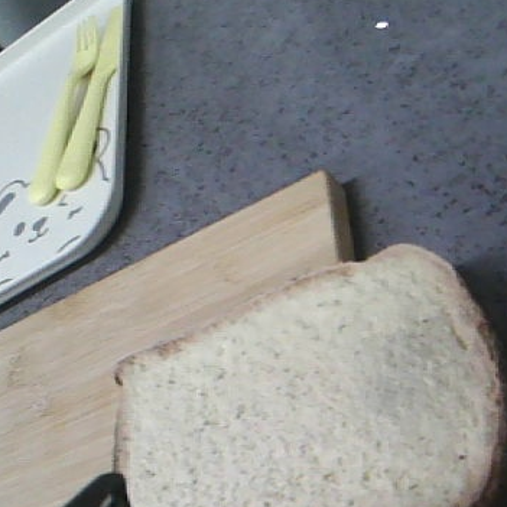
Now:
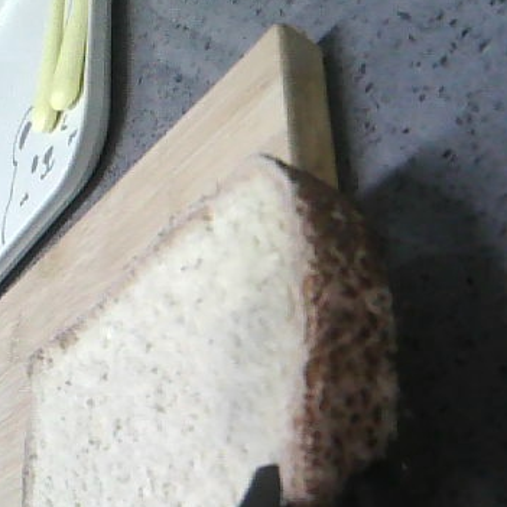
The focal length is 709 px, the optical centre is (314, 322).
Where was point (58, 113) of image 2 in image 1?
[57, 191]
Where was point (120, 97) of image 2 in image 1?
[130, 191]
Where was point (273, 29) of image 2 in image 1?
[320, 173]
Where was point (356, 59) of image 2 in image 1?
[370, 202]
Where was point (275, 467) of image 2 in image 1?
moved
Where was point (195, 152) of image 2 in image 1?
[243, 241]
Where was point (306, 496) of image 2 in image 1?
moved
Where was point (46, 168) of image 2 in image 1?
[37, 234]
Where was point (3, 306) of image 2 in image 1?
out of view
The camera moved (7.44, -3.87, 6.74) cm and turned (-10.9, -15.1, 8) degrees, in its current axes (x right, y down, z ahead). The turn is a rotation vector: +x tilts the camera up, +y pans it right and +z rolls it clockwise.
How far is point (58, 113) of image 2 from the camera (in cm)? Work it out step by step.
In image 1: (57, 191)
Lens distortion: small
Without the rotation = (57, 191) rotated by (10.9, 15.1, -8) degrees = (222, 82)
Disparity in x = 222 − 58 = 164 px
Pixels from centre = 222 − 314 = -92 px
Depth = (focal length × move right − pixels from centre × move ahead) / disparity = (709 × 7.44 − (-92) × 6.74) / 164 = (5274.96 − (-620.08)) / 164 = 5895.04 / 164 = 35.9 cm
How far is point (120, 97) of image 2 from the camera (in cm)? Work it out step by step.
In image 1: (130, 191)
Lens distortion: small
Without the rotation = (130, 191) rotated by (10.9, 15.1, -8) degrees = (290, 67)
Disparity in x = 290 − 120 = 170 px
Pixels from centre = 290 − 314 = -24 px
Depth = (focal length × move right − pixels from centre × move ahead) / disparity = (709 × 7.44 − (-24) × 6.74) / 170 = (5274.96 − (-161.76)) / 170 = 5436.72 / 170 = 32.0 cm
